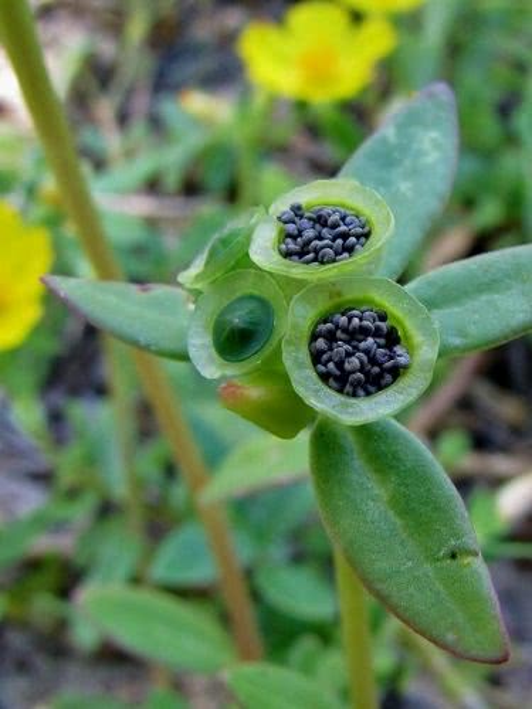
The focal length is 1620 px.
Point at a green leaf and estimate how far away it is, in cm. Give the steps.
Pixel: (407, 533)
Endpoints: (325, 420), (492, 661)
Apparent size = sqrt((492 - 325)^2 + (661 - 420)^2) = 293 px
Physical size ≈ 1.5 cm
Distance from the camera = focal length * physical size / apparent size = 1620 * 1.5 / 293 = 8.3 cm
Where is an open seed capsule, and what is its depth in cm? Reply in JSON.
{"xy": [359, 348], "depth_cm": 8.2}
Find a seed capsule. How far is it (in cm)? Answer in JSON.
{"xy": [358, 352], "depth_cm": 8.1}
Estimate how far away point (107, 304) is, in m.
0.09
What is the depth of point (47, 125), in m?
0.10
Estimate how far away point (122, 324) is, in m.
0.09
